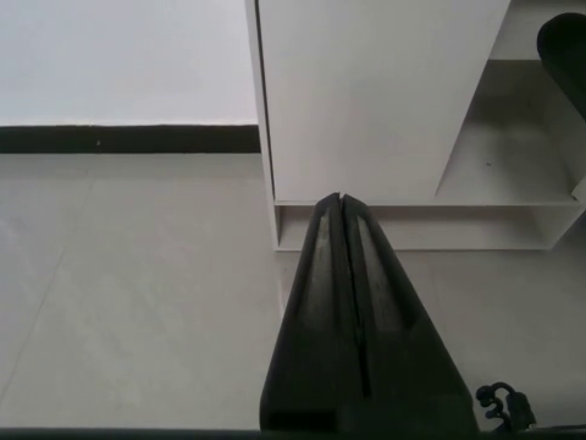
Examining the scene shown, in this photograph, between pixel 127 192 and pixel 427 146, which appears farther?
pixel 127 192

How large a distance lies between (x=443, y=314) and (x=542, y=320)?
13.3cm

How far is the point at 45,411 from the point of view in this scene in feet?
1.505

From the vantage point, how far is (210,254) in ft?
1.887

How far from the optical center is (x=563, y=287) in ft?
1.771

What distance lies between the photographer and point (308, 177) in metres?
0.456

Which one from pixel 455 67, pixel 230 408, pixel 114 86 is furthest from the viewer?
pixel 114 86

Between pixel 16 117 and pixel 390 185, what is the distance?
1.954ft

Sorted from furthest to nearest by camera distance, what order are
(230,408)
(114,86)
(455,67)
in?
(114,86) > (230,408) > (455,67)

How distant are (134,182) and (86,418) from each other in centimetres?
35.0

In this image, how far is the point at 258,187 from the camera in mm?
643

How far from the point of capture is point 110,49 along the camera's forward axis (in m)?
0.564

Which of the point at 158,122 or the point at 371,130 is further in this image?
the point at 158,122

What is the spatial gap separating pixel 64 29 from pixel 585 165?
693 millimetres

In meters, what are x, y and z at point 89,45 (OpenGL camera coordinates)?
(-0.283, 0.242, -0.560)

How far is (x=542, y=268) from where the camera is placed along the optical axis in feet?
1.832

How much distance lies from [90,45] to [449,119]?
1.607 feet

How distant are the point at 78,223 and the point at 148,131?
0.180m

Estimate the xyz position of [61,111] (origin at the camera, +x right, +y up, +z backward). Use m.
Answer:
(-0.365, 0.170, -0.635)

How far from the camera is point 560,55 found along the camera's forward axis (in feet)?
0.886

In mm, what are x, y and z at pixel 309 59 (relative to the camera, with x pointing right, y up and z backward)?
(14, 140, -346)

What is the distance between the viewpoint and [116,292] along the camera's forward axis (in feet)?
1.780

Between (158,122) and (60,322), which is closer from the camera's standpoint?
(60,322)
